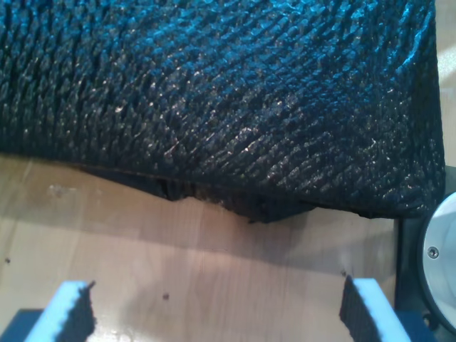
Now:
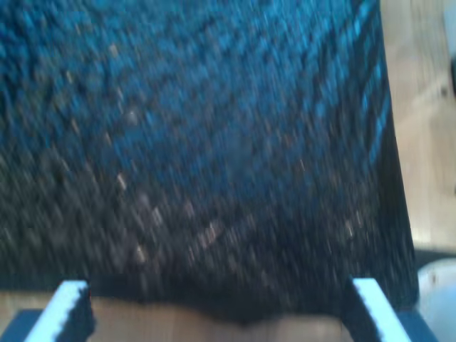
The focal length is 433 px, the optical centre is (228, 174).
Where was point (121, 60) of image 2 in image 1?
out of view
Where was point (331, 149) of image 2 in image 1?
[365, 49]
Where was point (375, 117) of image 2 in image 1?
[415, 21]
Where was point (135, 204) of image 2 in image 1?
[164, 87]
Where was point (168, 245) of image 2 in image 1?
[194, 126]
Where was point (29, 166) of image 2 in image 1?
[69, 47]
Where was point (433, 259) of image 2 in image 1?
out of view
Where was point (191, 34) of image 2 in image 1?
out of view
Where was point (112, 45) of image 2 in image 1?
out of view
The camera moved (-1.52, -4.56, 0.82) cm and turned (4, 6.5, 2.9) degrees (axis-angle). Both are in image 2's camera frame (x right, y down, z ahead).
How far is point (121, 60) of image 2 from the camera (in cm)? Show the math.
In image 1: out of view, so can't triangulate
Depth by eye ~ 27.3 cm
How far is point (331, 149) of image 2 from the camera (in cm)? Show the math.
In image 1: (365, 49)
Lens distortion: small
Without the rotation = (365, 49) rotated by (-4, -6.5, -2.9) degrees = (305, 79)
Disparity in y = 79 - 149 = -70 px
Pixels from centre = 79 - 174 = -95 px
Depth = (focal length * move down - pixels from centre * move ahead) / disparity = (433 * (-4.56) - (-95) * 0.82) / (-70) = (-1974.48 - (-77.9)) / (-70) = -1896.58 / (-70) = 27.1 cm
